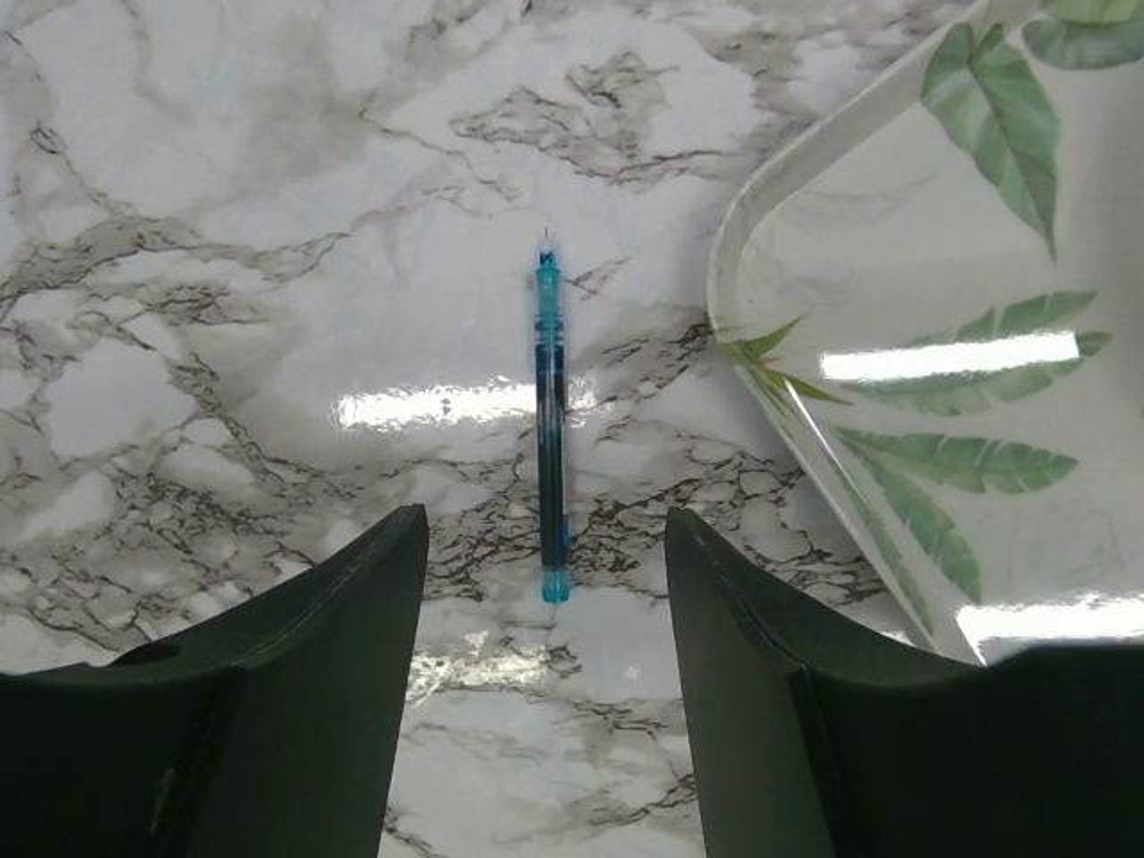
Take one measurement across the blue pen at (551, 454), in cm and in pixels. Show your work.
Actual size ≈ 12.4 cm
Opposite edges: (547, 233), (555, 603)
Size in pixels = sqrt((555 - 547)^2 + (603 - 233)^2) = 370 px
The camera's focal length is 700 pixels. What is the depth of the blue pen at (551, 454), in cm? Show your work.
Depth = focal length * actual size / size in pixels = 700 * 12.4 / 370 = 23.5 cm
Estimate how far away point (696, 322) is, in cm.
23.1
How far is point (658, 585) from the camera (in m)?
0.238
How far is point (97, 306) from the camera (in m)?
0.249
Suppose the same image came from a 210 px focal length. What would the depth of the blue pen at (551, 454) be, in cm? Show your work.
Depth = focal length * actual size / size in pixels = 210 * 12.4 / 370 = 7.0 cm
